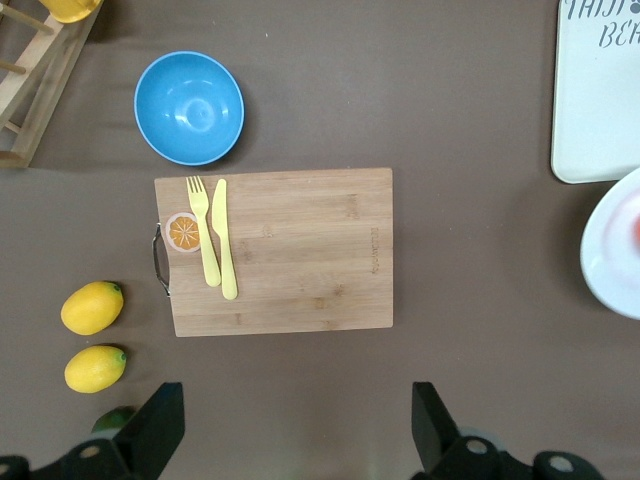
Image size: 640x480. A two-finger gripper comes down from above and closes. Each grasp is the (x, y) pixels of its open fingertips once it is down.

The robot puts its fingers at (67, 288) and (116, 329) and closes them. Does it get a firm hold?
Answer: Yes

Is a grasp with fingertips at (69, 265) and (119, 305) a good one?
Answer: No

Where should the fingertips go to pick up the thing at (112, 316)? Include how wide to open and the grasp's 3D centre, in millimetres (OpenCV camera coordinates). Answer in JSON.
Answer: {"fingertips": [[77, 281], [115, 328]], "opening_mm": 85, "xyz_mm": [-324, 88, 551]}

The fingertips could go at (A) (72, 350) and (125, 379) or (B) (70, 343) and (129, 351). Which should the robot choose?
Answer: A

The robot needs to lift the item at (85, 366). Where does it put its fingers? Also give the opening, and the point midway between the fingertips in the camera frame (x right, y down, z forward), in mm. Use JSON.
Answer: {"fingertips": [[74, 346], [121, 385]], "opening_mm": 88, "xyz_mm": [-333, 181, 569]}

